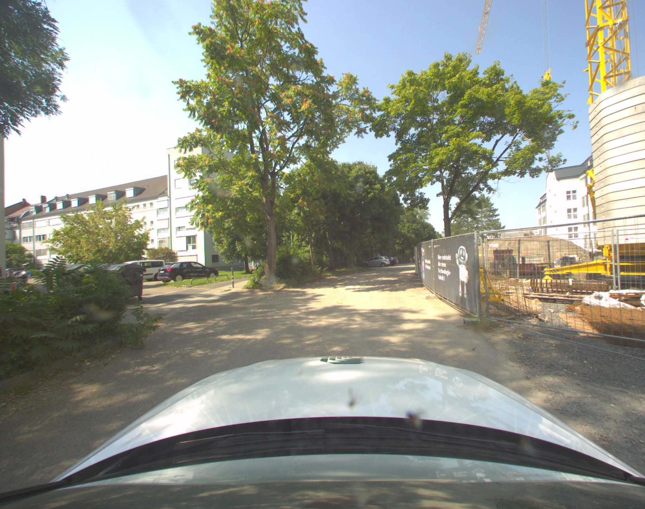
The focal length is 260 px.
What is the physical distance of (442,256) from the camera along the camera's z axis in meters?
7.73

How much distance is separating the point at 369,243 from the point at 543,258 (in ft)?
76.1

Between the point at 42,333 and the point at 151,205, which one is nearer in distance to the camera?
the point at 42,333

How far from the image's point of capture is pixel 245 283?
1634cm

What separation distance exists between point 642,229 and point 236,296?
1400cm

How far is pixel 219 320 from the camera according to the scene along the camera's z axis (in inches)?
275

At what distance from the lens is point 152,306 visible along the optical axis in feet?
30.8

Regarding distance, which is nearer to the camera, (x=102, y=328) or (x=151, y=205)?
(x=102, y=328)

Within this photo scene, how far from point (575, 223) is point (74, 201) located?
2992 inches

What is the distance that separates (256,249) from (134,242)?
23.8 m

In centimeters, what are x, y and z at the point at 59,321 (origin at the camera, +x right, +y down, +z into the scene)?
(-372, 95, 400)

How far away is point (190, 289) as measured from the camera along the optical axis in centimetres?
1435

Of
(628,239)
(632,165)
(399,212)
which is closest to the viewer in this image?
(628,239)

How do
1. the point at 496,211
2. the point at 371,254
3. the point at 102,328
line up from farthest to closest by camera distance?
the point at 496,211, the point at 371,254, the point at 102,328

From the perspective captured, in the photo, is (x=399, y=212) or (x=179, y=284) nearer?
(x=179, y=284)

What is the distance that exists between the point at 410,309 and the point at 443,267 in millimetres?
1703

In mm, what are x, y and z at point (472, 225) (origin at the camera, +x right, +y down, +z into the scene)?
(37323, -7122, 63245)

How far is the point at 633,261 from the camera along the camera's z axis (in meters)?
8.70

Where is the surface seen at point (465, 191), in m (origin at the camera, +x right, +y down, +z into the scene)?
(8.22, -3.54, 14.68)

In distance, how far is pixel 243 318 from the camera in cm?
691

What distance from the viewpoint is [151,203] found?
1841 inches

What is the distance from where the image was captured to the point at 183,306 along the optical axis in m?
9.27

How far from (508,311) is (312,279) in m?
12.3
